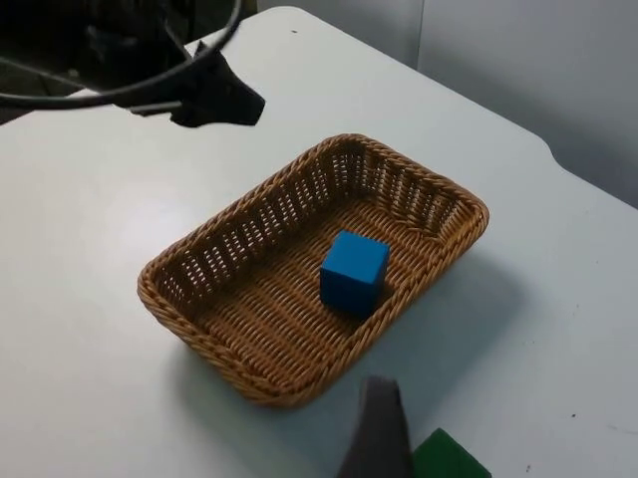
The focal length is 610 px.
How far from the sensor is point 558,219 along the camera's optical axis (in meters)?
0.663

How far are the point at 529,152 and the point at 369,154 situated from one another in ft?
0.726

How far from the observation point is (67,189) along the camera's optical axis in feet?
2.283

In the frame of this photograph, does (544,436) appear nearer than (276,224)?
Yes

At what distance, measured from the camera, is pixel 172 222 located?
660 mm

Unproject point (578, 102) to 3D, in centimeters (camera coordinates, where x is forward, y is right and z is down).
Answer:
(74.1, 31.5, -18.7)

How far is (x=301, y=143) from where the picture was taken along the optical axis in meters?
0.752

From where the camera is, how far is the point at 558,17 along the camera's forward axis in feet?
2.305

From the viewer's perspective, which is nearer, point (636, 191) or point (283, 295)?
point (283, 295)

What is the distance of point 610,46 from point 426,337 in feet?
1.293

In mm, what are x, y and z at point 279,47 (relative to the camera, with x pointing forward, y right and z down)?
(905, -57, -311)

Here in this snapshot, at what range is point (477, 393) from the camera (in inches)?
20.59

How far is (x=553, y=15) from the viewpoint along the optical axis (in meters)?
0.707

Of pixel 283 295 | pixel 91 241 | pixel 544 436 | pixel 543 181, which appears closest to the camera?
pixel 544 436

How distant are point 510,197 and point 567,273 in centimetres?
11.6

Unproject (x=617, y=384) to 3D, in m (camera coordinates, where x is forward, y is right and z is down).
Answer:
(0.529, 0.258, 0.111)

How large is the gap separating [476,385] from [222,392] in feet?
0.717

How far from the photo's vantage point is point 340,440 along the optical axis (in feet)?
1.625

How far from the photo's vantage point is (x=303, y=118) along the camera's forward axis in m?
0.788

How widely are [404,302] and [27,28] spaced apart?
331 mm

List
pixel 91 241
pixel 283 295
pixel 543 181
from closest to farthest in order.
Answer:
pixel 283 295, pixel 91 241, pixel 543 181

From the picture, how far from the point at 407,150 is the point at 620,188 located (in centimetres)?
26.7

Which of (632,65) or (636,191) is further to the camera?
(636,191)
